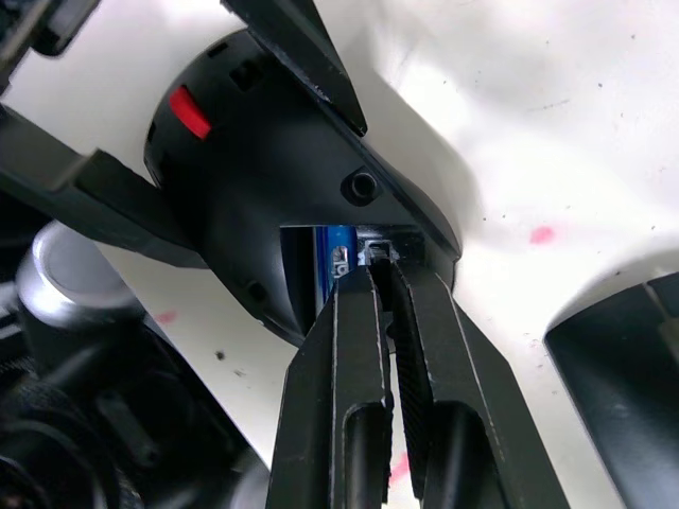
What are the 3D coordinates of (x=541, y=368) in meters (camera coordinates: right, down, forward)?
(0.060, 0.035, 0.123)

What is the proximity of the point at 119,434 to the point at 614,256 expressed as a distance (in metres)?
0.285

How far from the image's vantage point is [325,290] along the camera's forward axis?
11.5cm

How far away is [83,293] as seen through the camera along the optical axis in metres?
0.294

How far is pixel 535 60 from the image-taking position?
110 millimetres

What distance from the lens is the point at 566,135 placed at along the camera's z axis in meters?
0.111

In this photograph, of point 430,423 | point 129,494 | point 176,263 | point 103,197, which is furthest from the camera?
point 129,494

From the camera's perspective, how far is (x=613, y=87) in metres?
0.106

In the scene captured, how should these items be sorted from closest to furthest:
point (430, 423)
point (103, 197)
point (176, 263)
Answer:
point (430, 423)
point (103, 197)
point (176, 263)

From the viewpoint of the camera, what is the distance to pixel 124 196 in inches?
4.29

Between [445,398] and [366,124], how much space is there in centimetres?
8.2

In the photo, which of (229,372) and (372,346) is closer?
(372,346)

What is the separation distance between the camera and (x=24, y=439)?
0.776 feet

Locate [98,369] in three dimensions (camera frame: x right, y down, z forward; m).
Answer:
(-0.168, 0.083, 0.284)

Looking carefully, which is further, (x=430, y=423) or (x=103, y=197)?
(x=103, y=197)

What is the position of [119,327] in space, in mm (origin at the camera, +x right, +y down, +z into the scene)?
(-172, 60, 320)

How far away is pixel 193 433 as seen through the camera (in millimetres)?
305

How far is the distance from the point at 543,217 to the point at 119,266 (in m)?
0.145

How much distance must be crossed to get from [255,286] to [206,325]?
5.0cm

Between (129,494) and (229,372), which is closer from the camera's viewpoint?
(229,372)

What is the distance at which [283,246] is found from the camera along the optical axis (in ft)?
0.352

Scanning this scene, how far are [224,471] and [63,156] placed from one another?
0.938 feet

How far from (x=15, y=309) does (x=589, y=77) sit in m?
0.383
